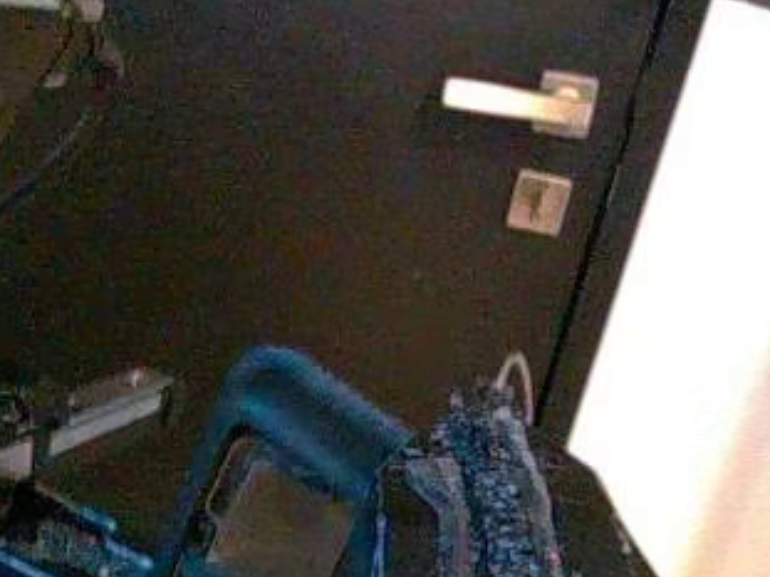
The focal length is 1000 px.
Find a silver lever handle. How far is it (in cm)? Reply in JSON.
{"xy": [560, 110], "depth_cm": 85.2}
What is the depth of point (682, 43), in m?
0.85
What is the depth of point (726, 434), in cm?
96.5
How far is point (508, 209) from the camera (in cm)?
88.1
